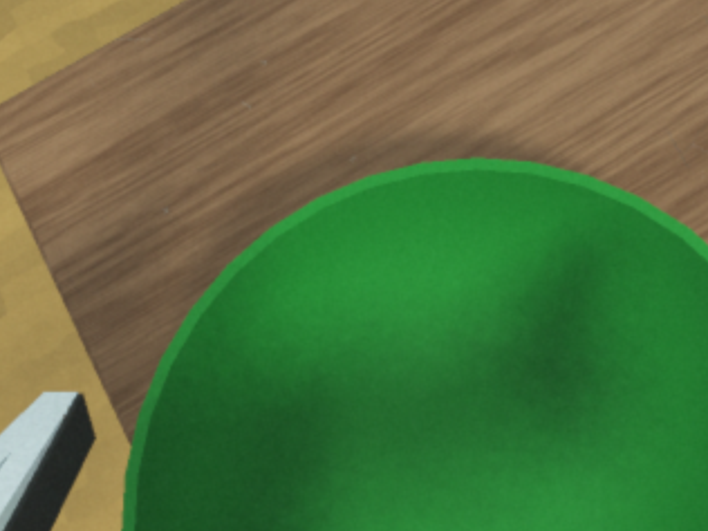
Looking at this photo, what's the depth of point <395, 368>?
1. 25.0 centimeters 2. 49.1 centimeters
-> 1.
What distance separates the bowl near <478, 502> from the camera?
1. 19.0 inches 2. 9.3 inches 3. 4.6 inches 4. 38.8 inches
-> 2.
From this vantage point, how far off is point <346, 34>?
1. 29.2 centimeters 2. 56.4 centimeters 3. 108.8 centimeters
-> 1.
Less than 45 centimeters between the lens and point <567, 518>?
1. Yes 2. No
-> 1.
